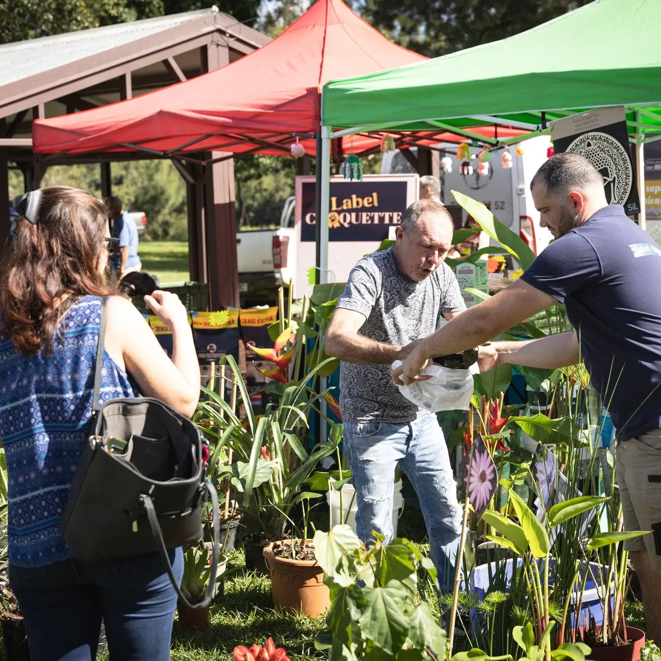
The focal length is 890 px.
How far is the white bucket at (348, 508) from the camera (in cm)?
395.1
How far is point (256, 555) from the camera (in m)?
4.184
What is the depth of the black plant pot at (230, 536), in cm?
410.9
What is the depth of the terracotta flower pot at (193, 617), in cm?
366.4
